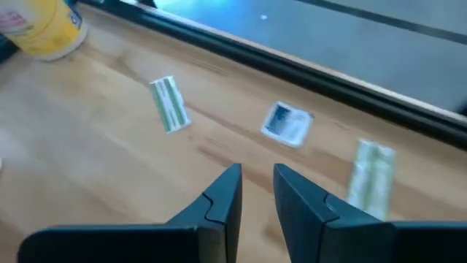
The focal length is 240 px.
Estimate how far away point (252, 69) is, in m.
0.34
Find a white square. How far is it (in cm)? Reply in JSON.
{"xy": [286, 121], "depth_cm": 29.6}
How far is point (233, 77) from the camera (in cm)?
33.8
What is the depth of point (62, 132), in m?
0.33
